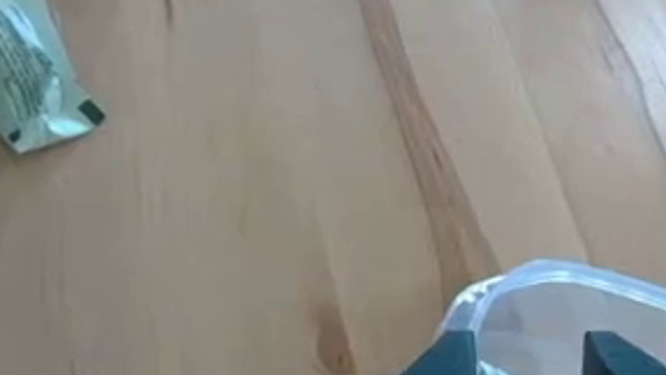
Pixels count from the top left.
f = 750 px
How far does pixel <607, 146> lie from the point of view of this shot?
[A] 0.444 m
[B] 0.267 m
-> B
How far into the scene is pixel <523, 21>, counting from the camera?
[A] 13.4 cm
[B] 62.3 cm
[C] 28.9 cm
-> C
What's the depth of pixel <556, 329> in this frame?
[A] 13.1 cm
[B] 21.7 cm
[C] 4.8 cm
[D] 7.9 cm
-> B
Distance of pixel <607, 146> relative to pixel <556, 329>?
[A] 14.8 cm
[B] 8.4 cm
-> B
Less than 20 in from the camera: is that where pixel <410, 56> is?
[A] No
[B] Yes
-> B
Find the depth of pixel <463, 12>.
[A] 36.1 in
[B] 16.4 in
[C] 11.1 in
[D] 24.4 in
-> C
